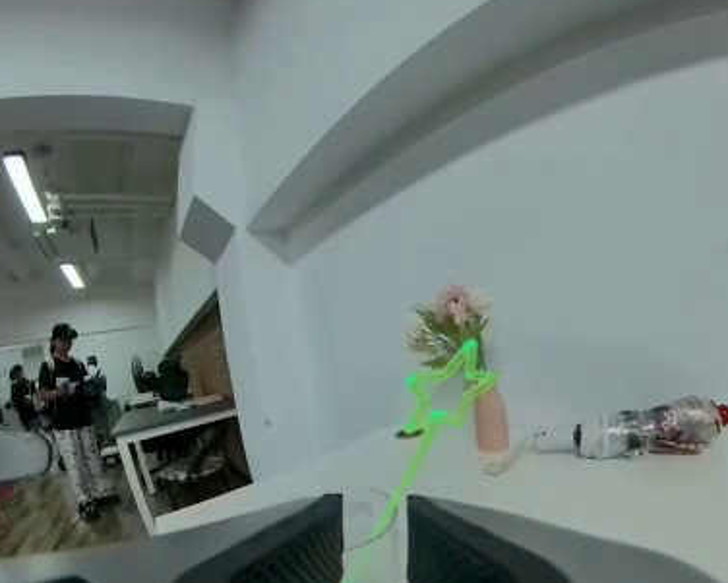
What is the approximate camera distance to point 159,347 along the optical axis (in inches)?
190.31

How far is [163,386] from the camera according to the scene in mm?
2427

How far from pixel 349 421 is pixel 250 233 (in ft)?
2.581

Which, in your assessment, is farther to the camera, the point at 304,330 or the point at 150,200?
the point at 150,200

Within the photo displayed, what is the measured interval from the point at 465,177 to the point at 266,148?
2.215 ft

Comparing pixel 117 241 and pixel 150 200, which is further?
pixel 117 241

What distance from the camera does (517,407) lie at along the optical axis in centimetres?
48.9

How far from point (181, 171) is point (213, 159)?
352 mm

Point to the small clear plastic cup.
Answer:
(368, 568)

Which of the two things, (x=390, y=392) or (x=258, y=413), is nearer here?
(x=390, y=392)

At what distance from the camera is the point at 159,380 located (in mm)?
2490

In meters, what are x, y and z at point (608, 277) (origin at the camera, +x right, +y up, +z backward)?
(0.388, 0.039, -0.390)

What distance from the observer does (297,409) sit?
1013mm

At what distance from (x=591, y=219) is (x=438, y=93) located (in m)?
0.419

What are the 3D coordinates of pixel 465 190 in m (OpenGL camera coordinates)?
(0.207, 0.214, -0.592)

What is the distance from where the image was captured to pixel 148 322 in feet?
15.778

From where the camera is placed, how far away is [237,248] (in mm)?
1077

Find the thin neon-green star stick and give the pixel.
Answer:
[423,417]

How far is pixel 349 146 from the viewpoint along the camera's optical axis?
0.752 metres
